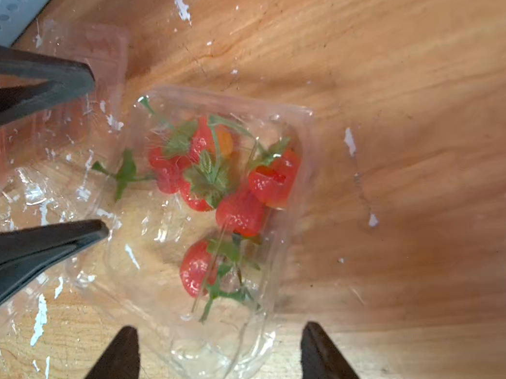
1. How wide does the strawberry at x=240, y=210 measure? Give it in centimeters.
I'd put it at 2.3 centimeters.
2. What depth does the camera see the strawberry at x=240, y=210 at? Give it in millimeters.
Approximately 158 millimeters.
